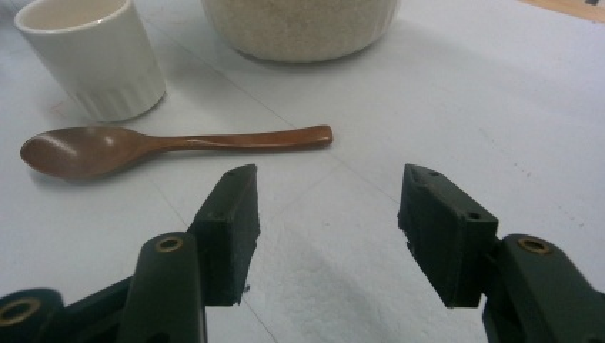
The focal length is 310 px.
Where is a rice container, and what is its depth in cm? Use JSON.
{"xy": [300, 25], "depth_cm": 21.2}
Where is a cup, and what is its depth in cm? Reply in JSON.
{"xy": [96, 57], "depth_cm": 17.9}
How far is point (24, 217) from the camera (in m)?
0.17
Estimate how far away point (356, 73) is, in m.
0.25
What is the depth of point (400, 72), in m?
0.25
